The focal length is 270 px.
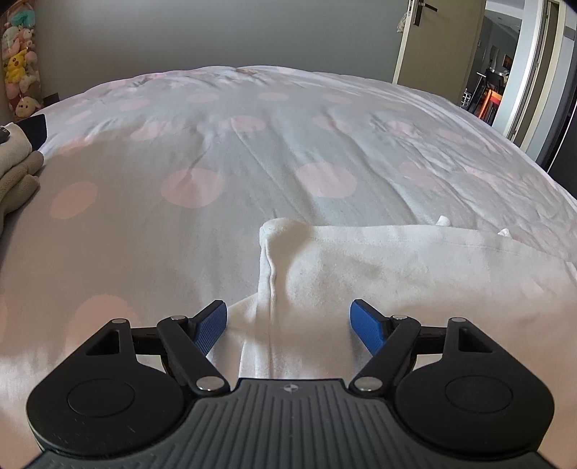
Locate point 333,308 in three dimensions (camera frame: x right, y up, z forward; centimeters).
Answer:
(3.0, -4.6, 17.5)

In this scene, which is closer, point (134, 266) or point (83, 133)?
point (134, 266)

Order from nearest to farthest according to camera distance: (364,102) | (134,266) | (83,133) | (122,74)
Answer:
(134,266) < (83,133) < (364,102) < (122,74)

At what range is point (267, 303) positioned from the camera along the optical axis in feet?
0.571

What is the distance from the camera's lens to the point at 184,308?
0.176 meters

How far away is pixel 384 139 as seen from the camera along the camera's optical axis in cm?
41.4

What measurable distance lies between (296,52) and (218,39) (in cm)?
47.9

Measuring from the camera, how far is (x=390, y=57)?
4.547 feet

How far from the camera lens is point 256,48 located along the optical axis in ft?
4.222

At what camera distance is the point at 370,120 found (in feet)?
1.569

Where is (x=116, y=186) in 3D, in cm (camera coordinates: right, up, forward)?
(-20.0, 6.3, 25.9)

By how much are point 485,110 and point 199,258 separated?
377.1 cm

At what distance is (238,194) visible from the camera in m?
0.269

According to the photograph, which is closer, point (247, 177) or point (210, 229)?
point (210, 229)

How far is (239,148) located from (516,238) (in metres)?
0.408

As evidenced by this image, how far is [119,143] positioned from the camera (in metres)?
0.331

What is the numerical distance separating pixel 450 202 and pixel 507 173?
0.309 metres
